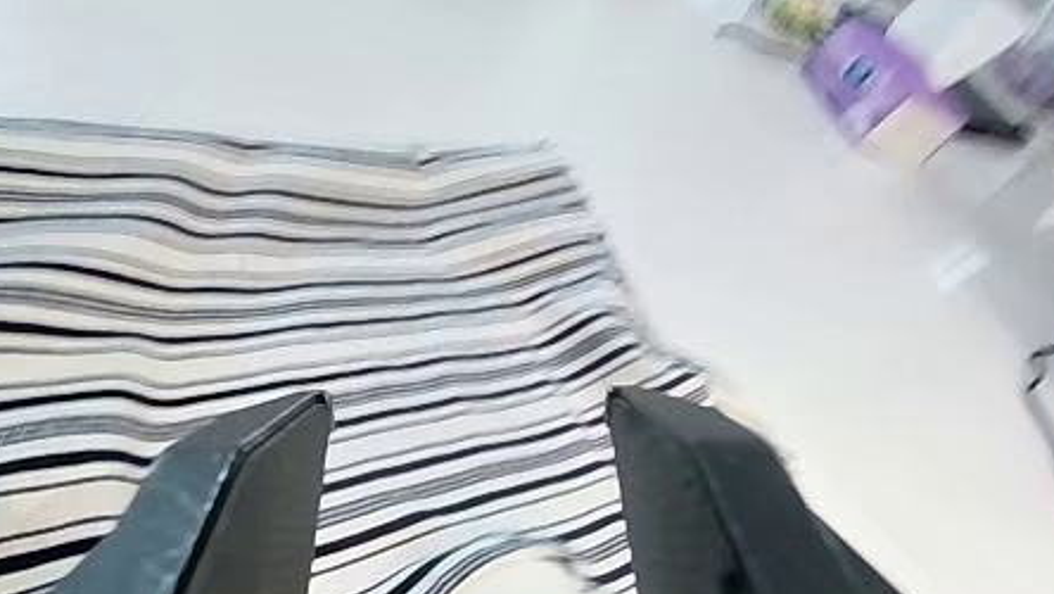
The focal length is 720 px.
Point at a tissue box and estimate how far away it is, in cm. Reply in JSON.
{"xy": [870, 81], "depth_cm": 60.2}
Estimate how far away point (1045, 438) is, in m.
0.411
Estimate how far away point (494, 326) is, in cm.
28.1
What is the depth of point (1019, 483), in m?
0.370
